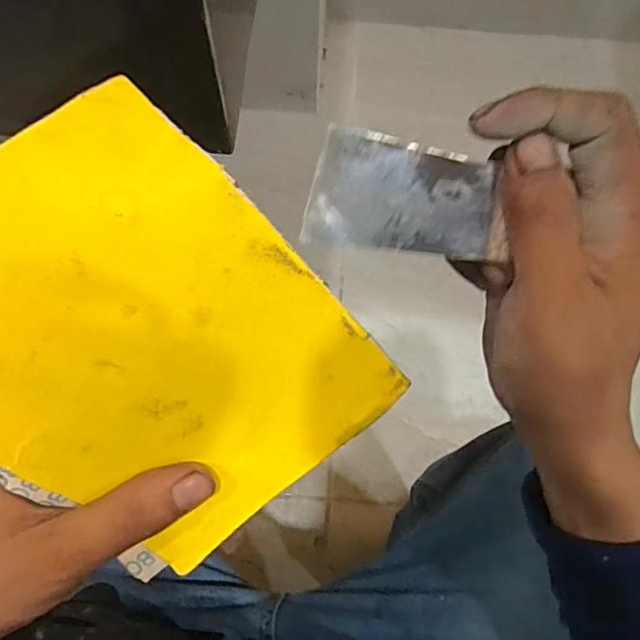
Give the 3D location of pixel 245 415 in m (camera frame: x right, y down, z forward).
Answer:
(-0.029, 0.037, 0.210)

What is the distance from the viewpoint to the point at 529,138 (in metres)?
0.187

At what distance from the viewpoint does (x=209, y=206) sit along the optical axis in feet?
0.578

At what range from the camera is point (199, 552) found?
22.2 cm

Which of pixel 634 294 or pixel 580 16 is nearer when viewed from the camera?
pixel 634 294

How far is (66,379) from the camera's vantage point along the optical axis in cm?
18.6

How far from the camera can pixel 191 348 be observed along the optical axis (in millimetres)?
192

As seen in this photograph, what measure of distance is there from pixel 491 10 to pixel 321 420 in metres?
1.143

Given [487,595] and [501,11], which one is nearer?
[487,595]

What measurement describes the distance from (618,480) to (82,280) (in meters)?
0.219

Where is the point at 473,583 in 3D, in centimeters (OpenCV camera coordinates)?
(10.5, 18.1, 37.3)

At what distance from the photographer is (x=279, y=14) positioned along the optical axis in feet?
3.490

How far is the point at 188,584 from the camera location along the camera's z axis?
0.419 m

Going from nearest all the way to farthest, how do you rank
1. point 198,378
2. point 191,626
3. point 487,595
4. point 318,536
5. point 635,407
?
point 198,378
point 487,595
point 191,626
point 318,536
point 635,407

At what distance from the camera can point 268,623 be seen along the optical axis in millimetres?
396

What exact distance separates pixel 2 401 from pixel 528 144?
7.85 inches

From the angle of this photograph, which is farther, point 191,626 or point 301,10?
point 301,10

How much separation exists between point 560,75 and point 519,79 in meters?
0.080

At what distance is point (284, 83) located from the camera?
1137 mm

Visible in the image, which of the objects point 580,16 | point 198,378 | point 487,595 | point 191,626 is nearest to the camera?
point 198,378

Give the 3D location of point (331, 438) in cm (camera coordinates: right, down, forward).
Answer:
(0.4, 4.7, 21.6)

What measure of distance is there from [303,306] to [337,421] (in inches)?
1.98

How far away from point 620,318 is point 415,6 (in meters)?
1.119
